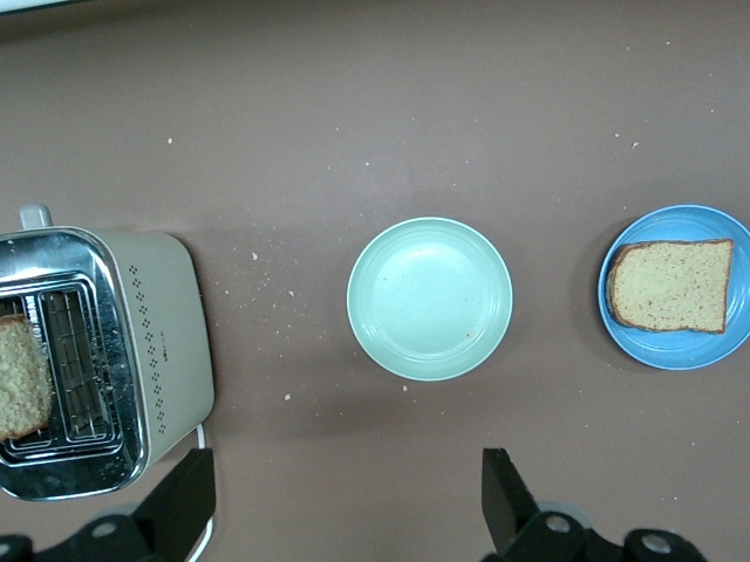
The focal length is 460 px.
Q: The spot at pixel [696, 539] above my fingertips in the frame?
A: No
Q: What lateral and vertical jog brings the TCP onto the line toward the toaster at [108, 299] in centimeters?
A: 22.9 centimeters to the left, then 3.0 centimeters up
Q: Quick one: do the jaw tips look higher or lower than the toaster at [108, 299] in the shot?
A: Lower
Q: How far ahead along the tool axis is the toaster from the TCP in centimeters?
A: Around 23.7 centimeters
